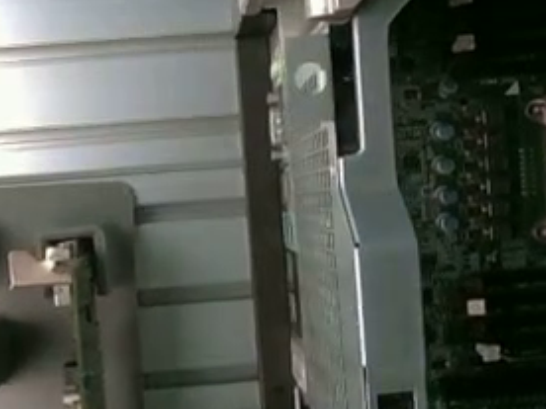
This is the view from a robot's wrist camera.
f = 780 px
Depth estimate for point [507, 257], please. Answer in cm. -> 36.3 cm
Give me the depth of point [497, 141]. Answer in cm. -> 35.8 cm
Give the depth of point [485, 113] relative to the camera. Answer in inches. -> 14.2 in
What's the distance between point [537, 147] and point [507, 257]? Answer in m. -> 0.052 m
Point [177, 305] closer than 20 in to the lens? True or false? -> True
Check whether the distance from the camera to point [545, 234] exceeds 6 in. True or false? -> True
